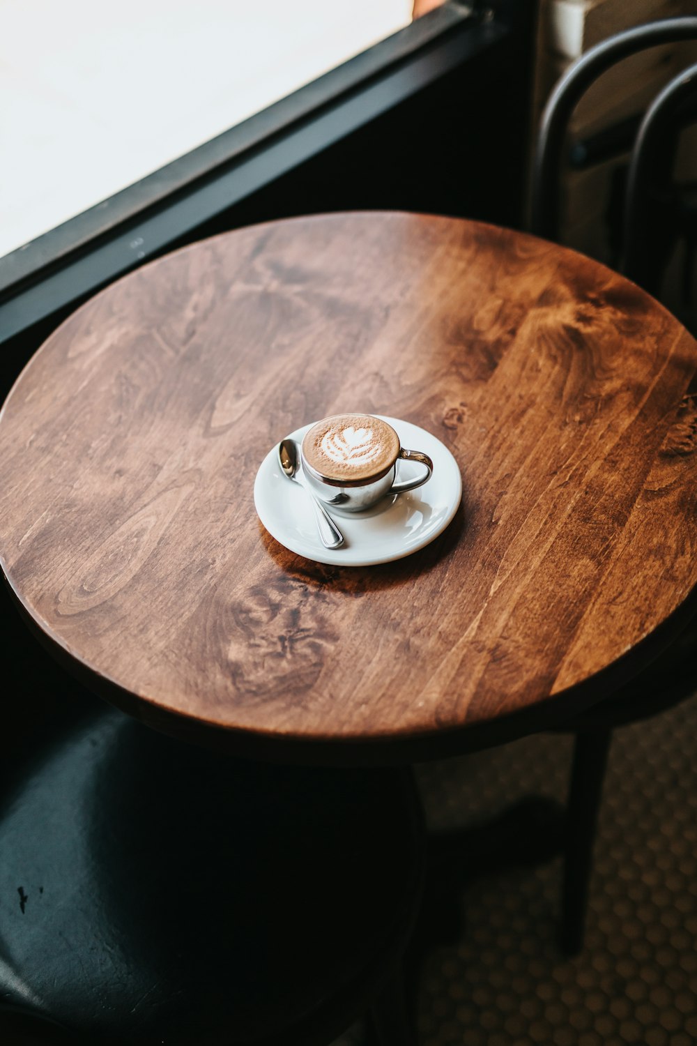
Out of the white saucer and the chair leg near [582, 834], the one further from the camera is the chair leg.
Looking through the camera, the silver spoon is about 862 mm away.
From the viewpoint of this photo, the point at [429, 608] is 812 mm away.
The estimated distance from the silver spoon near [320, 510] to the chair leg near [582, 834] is 490 mm.
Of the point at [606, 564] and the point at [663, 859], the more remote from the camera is the point at [663, 859].
